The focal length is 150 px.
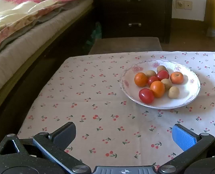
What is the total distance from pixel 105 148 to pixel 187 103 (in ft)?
0.569

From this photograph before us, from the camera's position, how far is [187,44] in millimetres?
1067

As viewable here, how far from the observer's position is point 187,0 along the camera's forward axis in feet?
3.684

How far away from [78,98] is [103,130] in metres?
0.111

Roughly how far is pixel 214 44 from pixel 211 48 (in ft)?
0.370

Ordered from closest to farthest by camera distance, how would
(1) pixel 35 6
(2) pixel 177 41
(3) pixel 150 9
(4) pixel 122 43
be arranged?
(1) pixel 35 6 < (4) pixel 122 43 < (3) pixel 150 9 < (2) pixel 177 41

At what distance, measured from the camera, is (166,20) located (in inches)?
38.08

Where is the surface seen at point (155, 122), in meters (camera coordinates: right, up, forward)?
(0.093, -0.069, 0.275)

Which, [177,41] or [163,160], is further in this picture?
[177,41]

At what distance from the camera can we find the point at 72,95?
36.7cm

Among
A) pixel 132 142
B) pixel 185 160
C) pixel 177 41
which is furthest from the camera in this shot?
pixel 177 41

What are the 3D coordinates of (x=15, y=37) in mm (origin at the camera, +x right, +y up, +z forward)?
(-257, 135, 341)

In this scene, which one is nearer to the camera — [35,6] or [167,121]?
[167,121]

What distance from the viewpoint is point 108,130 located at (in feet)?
0.910

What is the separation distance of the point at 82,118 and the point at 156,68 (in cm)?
23.3

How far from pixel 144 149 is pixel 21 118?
290 millimetres

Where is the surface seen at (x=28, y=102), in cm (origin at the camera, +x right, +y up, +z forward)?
(-20.9, -3.9, 35.6)

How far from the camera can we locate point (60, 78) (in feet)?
1.434

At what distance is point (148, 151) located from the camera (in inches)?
9.11

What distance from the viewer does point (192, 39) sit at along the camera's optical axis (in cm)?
113.0

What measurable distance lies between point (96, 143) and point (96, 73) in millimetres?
230

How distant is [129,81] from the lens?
35.6 cm

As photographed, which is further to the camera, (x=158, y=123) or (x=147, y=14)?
(x=147, y=14)
